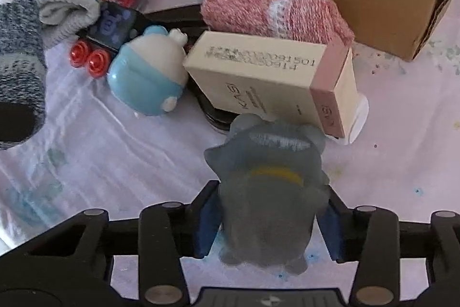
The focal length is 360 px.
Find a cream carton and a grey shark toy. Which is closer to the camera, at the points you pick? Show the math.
Cream carton: pixel (272, 81), depth: about 15.3 cm
Grey shark toy: pixel (268, 182), depth: about 12.1 cm
Depths: 12.1 < 15.3
Closer to the camera: grey shark toy
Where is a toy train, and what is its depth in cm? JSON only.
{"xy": [104, 43], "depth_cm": 20.9}
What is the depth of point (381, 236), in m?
0.080
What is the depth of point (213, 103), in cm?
19.5
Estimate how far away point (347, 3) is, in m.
0.211
